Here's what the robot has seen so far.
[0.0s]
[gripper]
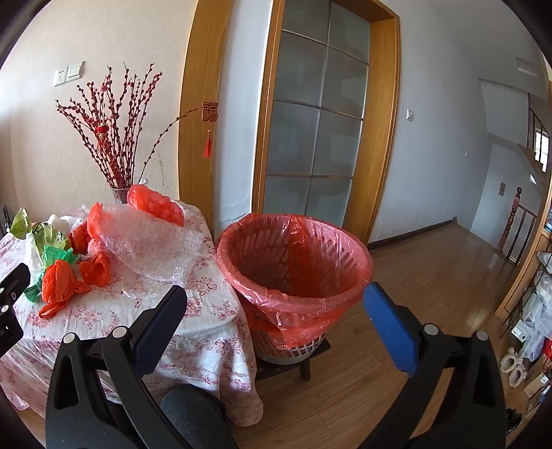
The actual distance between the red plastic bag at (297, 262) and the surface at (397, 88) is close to 149 centimetres.
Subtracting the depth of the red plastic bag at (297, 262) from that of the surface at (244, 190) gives 52 centimetres.
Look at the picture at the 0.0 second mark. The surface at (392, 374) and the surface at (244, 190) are 120 centimetres apart.
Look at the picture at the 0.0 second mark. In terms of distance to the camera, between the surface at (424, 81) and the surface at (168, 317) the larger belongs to the surface at (424, 81).
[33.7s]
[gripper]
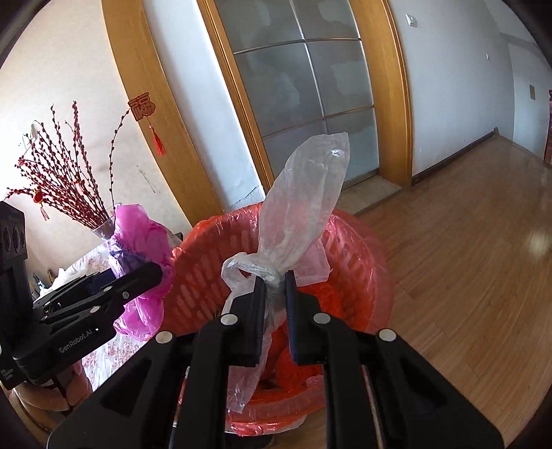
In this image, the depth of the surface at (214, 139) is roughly 76 centimetres.
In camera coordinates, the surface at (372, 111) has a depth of 123 centimetres.
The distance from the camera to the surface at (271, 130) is 112 centimetres.
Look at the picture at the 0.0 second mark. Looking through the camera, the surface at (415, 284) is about 138 centimetres away.
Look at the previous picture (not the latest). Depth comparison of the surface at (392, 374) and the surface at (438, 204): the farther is the surface at (438, 204).
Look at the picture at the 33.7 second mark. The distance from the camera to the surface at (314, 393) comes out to 11 centimetres.
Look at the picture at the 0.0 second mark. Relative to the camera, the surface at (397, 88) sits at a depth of 112 centimetres.
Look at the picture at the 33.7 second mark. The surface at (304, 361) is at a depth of 7 centimetres.
